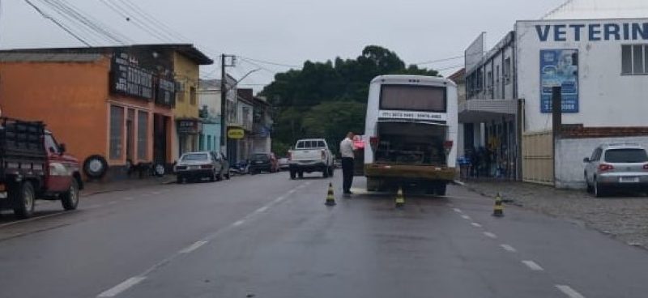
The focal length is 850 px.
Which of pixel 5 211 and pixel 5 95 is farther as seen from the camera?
pixel 5 95

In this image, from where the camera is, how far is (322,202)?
22.1m

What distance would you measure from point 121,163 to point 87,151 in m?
2.87

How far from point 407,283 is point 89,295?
11.4ft

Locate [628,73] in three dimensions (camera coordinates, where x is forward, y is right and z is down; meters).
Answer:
(39.34, 14.11, -3.50)

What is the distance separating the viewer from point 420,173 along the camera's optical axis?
24.7m

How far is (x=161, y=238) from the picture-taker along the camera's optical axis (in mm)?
14242

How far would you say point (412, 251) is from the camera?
1243cm

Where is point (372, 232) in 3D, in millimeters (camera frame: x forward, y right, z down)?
(14969, 848, 1461)

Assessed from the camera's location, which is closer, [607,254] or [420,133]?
[607,254]

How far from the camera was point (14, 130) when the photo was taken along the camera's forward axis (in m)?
18.8

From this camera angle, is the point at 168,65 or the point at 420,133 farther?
the point at 168,65

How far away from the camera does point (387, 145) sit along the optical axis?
84.2ft

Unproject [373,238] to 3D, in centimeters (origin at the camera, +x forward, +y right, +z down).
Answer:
(1398, 81, 147)

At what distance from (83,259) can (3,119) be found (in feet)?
27.2

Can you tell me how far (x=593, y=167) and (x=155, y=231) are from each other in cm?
1654

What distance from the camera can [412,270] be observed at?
419 inches

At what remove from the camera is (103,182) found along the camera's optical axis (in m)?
39.1

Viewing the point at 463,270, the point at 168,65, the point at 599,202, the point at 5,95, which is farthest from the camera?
the point at 168,65

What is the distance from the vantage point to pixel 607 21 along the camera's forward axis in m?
39.0

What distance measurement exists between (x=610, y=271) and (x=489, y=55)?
3671 centimetres

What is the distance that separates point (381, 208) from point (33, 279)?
37.3 ft

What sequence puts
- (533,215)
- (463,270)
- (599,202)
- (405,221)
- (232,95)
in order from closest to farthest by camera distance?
(463,270) → (405,221) → (533,215) → (599,202) → (232,95)
